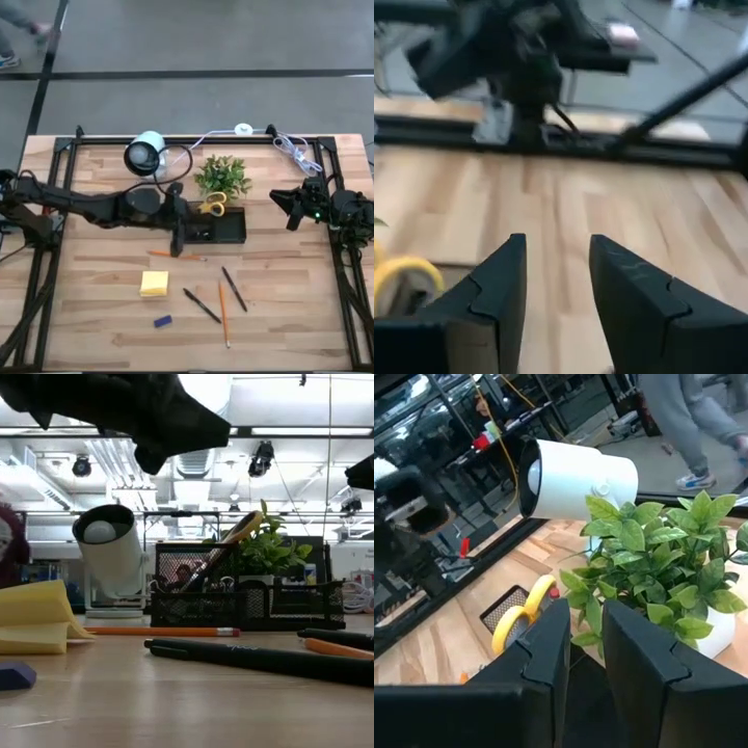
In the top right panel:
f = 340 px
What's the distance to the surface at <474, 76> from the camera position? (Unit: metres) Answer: 0.327 metres
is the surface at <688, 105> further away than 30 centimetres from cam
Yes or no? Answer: yes
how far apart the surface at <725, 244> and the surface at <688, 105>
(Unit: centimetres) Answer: 20.9 centimetres
